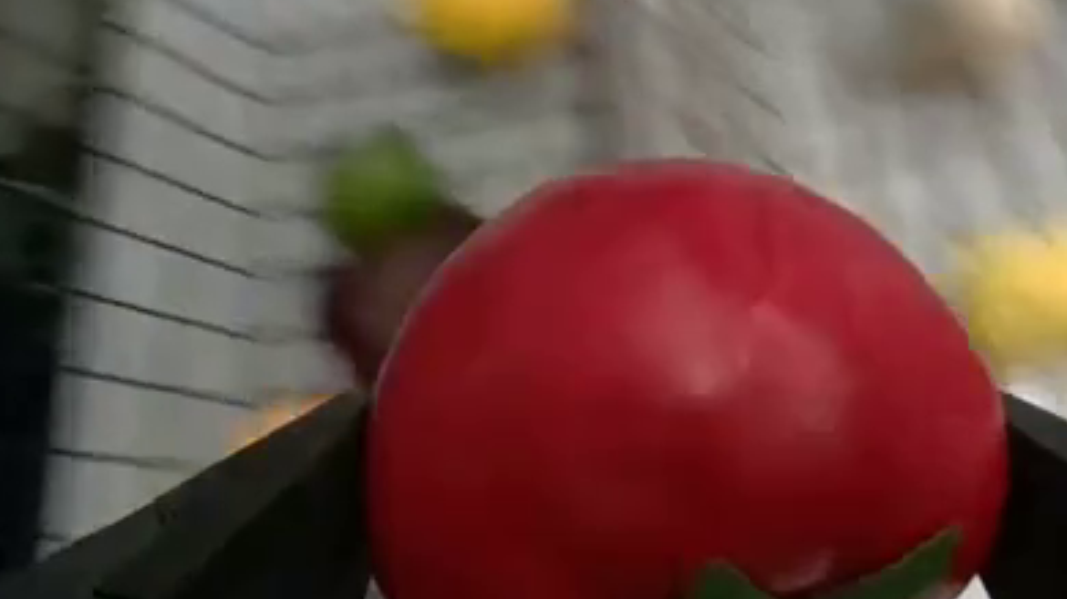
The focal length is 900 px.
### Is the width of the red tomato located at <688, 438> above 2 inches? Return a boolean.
false

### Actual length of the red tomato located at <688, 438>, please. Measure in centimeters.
approx. 6.0 centimeters

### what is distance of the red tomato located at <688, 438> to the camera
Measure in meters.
approx. 0.074 meters

